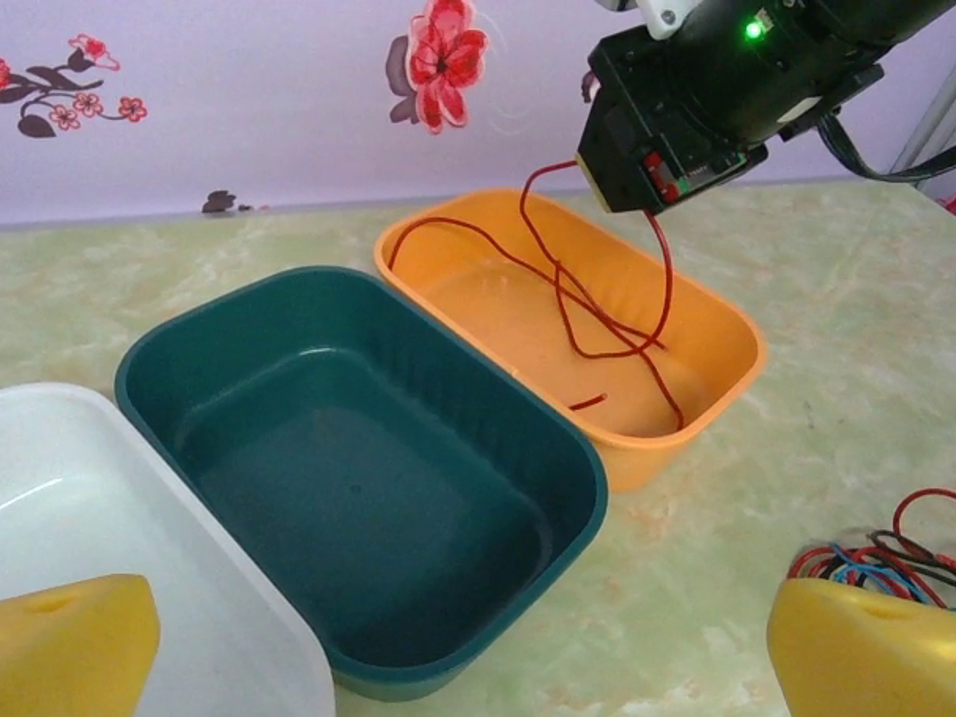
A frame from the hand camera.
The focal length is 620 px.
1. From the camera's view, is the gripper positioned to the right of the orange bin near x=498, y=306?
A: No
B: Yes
A
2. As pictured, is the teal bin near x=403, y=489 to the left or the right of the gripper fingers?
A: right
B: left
B
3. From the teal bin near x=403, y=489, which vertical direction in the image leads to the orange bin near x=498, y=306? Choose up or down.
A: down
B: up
B
